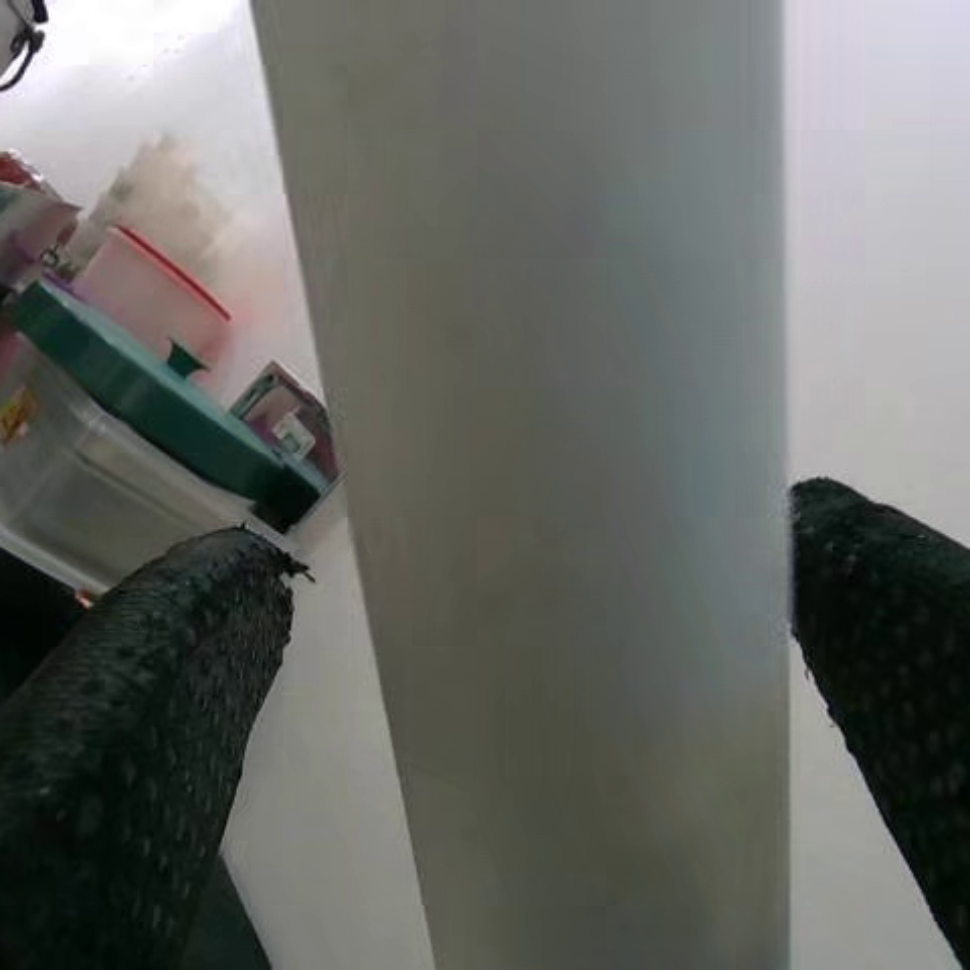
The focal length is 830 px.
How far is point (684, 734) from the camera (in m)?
0.081
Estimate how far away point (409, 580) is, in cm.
8.4
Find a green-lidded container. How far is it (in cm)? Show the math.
Location: (128, 382)
Edges: (21, 296), (302, 515)
Apparent size = sqrt((302 - 21)^2 + (515 - 296)^2) = 356 px
Actual size: about 29.9 cm
Depth = focal length * actual size / apparent size = 830 * 29.9 / 356 = 69.7 cm
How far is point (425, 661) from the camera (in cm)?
8.7
